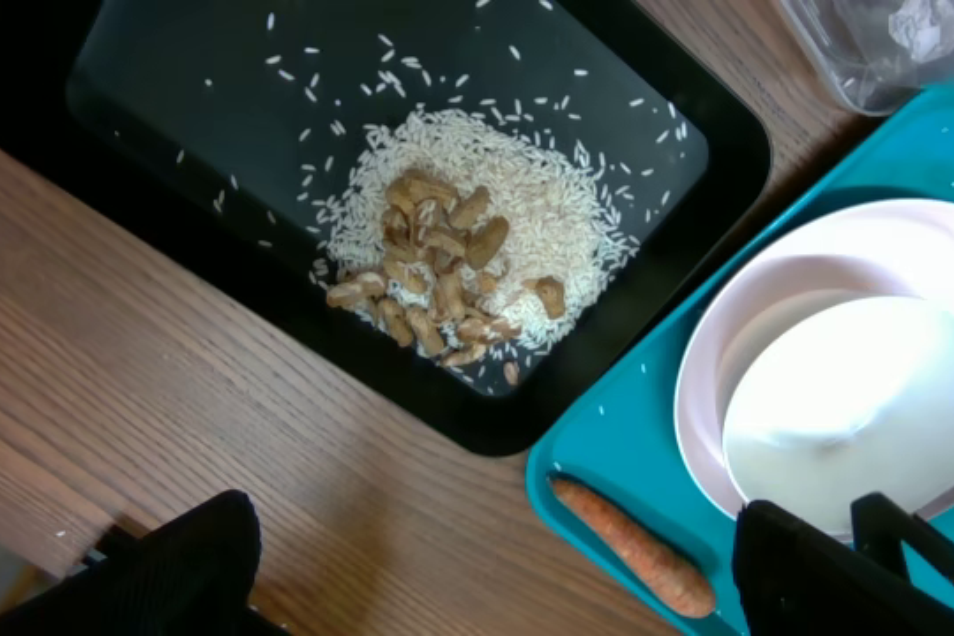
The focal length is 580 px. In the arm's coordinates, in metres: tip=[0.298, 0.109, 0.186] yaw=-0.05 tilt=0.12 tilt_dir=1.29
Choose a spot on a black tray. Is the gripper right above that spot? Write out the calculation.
Black tray: pixel (23, 85)
Spot straight below the gripper: (486, 268)
Gap right in the image ≈ -0.195 m
Gap up in the image ≈ 0.074 m
Image right, in the arm's axes = (cos(yaw), sin(yaw)) = (cos(-0.05), sin(-0.05)) = (0.999, -0.050)
Image up, in the arm's axes = (-sin(yaw), cos(yaw)) = (0.050, 0.999)
Move = gap right × image right + gap up × image up = -0.195 × (0.999, -0.050) + 0.074 × (0.050, 0.999) = (-0.191, 0.084) m
Goal = tip + move = (0.298, 0.109) + (-0.191, 0.084) = (0.107, 0.193) m
Distance to move = √((-0.191)² + 0.084²) = 0.209 m
Lined up (within 0.02 m)? 0.209 ≥ 0.02, so no
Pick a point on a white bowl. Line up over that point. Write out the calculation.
White bowl: pixel (868, 398)
Spot straight below the gripper: (486, 268)
Gap right in the image ≈ 0.200 m
Gap up in the image ≈ -0.073 m
Image right, in the arm's axes = (cos(yaw), sin(yaw)) = (cos(-0.05), sin(-0.05)) = (0.999, -0.050)
Image up, in the arm's axes = (-sin(yaw), cos(yaw)) = (0.050, 0.999)
Move = gap right × image right + gap up × image up = 0.200 × (0.999, -0.050) + (-0.073) × (0.050, 0.999) = (0.196, -0.083) m
Goal = tip + move = (0.298, 0.109) + (0.196, -0.083) = (0.494, 0.026) m
Distance to move = √(0.196² + (-0.083)²) = 0.213 m
Already lined up (within 0.02 m)? 0.213 ≥ 0.02, so no
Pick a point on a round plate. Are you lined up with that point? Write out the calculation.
Round plate: pixel (930, 249)
Spot straight below the gripper: (486, 268)
Gap right in the image ≈ 0.207 m
Gap up in the image ≈ 0.007 m
Image right, in the arm's axes = (cos(yaw), sin(yaw)) = (cos(-0.05), sin(-0.05)) = (0.999, -0.050)
Image up, in the arm's axes = (-sin(yaw), cos(yaw)) = (0.050, 0.999)
Move = gap right × image right + gap up × image up = 0.207 × (0.999, -0.050) + 0.007 × (0.050, 0.999) = (0.207, -0.003) m
Goal = tip + move = (0.298, 0.109) + (0.207, -0.003) = (0.505, 0.106) m
Distance to move = √(0.207² + (-0.003)²) = 0.207 m
Lined up (within 0.02 m)? 0.207 ≥ 0.02, so no
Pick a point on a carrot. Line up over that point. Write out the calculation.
Carrot: pixel (659, 566)
Spot straight below the gripper: (486, 268)
Gap right in the image ≈ 0.096 m
Gap up in the image ≈ -0.169 m
Image right, in the arm's axes = (cos(yaw), sin(yaw)) = (cos(-0.05), sin(-0.05)) = (0.999, -0.050)
Image up, in the arm's axes = (-sin(yaw), cos(yaw)) = (0.050, 0.999)
Move = gap right × image right + gap up × image up = 0.096 × (0.999, -0.050) + (-0.169) × (0.050, 0.999) = (0.087, -0.174) m
Goal = tip + move = (0.298, 0.109) + (0.087, -0.174) = (0.385, -0.065) m
Distance to move = √(0.087² + (-0.174)²) = 0.195 m
Already lined up (within 0.02 m)? 0.195 ≥ 0.02, so no
